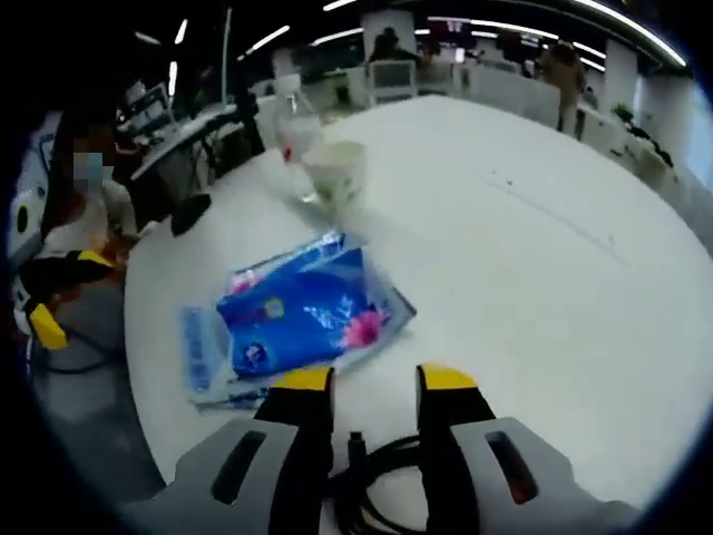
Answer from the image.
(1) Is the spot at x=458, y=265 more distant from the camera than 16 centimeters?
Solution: yes
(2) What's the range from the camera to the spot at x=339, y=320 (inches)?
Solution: 6.9
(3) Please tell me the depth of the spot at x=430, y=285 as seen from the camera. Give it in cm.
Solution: 20.6
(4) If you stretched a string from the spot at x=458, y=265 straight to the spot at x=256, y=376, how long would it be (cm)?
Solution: 20.4
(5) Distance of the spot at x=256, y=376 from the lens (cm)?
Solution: 15.5
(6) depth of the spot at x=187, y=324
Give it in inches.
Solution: 6.8
